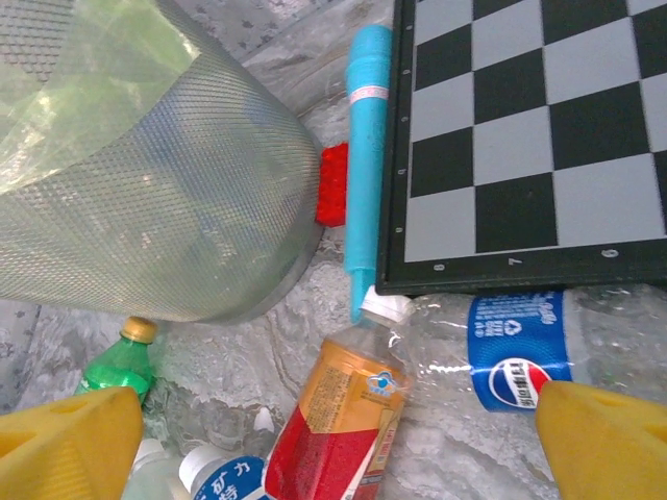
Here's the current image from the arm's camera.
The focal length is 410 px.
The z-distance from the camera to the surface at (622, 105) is 0.193 metres.
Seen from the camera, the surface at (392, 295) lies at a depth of 0.236 metres.
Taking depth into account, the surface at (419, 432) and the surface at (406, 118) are 0.199 metres apart.
